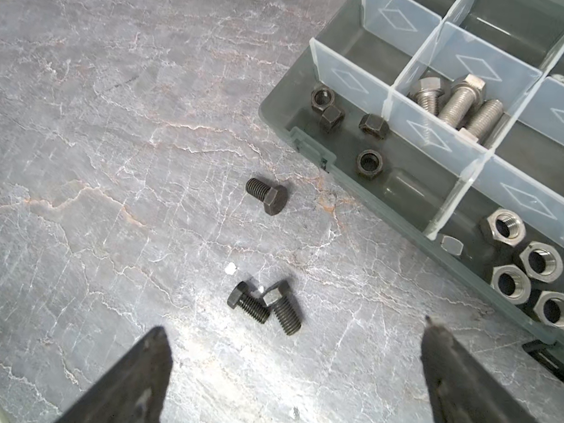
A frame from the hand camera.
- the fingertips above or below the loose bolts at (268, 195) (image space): below
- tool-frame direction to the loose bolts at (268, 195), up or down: down
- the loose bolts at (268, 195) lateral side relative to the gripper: left
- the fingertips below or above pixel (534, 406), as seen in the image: above
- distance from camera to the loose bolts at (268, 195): 25.0 cm
